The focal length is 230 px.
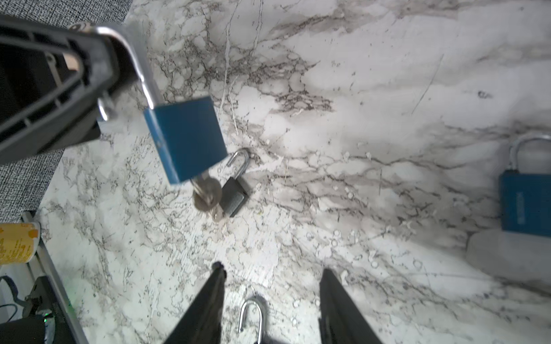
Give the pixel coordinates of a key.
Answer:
(207,192)

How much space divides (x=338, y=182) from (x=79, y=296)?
1.385 ft

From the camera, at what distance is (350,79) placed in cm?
21.4

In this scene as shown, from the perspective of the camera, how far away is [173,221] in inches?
11.49

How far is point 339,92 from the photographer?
21.7 cm

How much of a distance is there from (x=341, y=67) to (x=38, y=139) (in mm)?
229

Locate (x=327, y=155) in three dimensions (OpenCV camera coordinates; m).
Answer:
(0.049, -0.015, 0.212)

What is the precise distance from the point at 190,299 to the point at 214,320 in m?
0.205

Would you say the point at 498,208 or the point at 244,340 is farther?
the point at 244,340

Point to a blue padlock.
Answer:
(188,139)

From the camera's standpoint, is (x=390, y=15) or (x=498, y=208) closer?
(x=498, y=208)

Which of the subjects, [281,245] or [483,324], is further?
[281,245]

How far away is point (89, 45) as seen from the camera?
86 mm

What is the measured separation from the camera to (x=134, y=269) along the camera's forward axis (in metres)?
0.308

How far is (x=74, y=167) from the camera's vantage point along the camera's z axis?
45.1cm

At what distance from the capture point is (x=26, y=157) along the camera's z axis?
11.4 cm

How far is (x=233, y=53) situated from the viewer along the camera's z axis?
0.298m

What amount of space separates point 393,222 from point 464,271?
1.89 inches

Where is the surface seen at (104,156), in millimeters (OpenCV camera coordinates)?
(-310, -27, 405)
